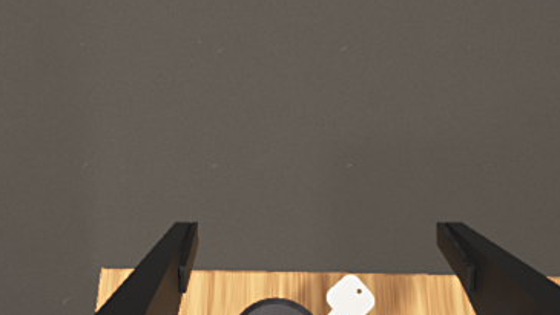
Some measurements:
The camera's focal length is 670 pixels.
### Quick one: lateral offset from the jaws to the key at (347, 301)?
4.9 cm right

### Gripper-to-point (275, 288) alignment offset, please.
0.3 cm left / 17.4 cm down

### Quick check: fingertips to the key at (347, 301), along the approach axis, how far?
32.0 cm

